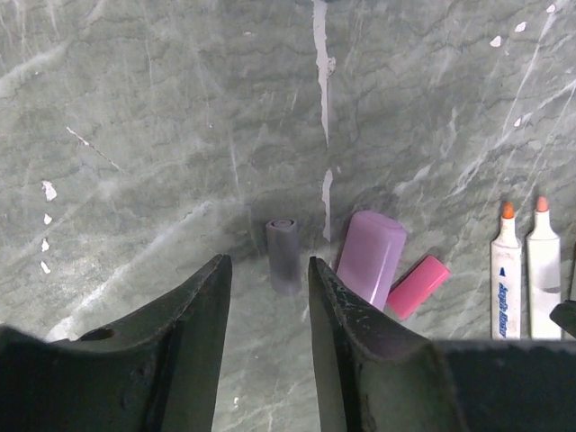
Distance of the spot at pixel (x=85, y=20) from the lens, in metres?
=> Approximately 0.119 m.
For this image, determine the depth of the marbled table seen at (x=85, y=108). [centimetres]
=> Approximately 12.8 cm.
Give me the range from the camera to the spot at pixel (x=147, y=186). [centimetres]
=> Approximately 14.1 cm.
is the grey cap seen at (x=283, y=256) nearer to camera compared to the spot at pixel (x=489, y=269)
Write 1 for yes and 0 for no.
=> 1
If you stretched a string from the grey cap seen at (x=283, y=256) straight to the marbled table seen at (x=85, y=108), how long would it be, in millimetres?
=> Approximately 88 mm.
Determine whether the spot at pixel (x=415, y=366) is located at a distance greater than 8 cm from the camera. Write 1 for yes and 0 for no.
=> 0
